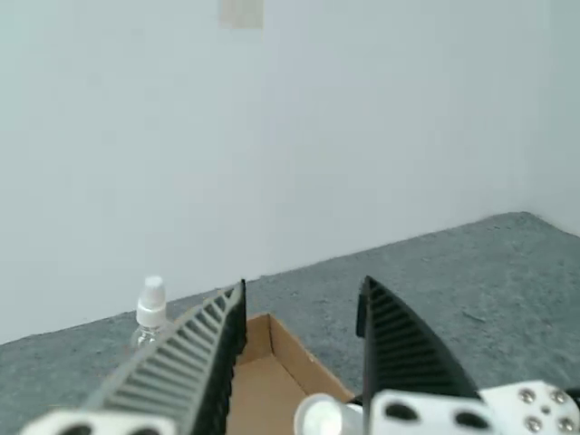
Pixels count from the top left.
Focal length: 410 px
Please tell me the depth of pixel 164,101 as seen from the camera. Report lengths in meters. 0.532 m
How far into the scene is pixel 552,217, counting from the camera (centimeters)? 77.9 cm
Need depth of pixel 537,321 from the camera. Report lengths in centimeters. 53.1 cm
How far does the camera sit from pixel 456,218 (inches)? 31.6 in
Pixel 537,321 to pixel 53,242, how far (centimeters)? 63.0 cm
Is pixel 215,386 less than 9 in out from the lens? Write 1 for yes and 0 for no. 1
